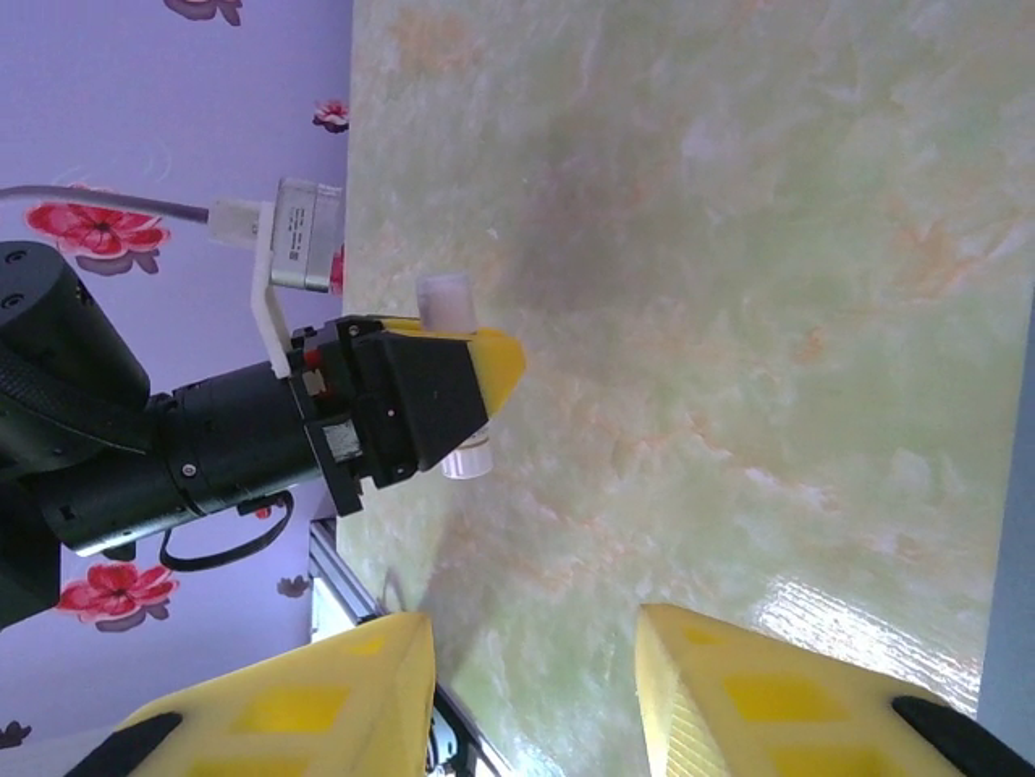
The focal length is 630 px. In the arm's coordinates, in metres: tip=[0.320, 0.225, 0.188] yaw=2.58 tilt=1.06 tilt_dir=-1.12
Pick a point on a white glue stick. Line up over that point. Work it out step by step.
White glue stick: at (443, 295)
Going straight down, the gripper lands at: (1013, 515)
Gap right in the picture ≈ -0.176 m
Gap up in the picture ≈ 0.089 m
Picture right, in the arm's axes = (cos(yaw), sin(yaw)) = (cos(2.58), sin(2.58)) = (-0.846, 0.533)
Picture up, in the arm's axes = (-sin(yaw), cos(yaw)) = (-0.533, -0.846)
Move = gap right · picture right + gap up · picture up = -0.176 · (-0.846, 0.533) + 0.089 · (-0.533, -0.846) = (0.101, -0.169) m
New position = tip + move = (0.320, 0.225) + (0.101, -0.169) = (0.421, 0.056) m
Length of the move = √(0.101² + (-0.169)²) = 0.197 m
Lined up before the move (within 0.02 m)? 0.197 ≥ 0.02, so no
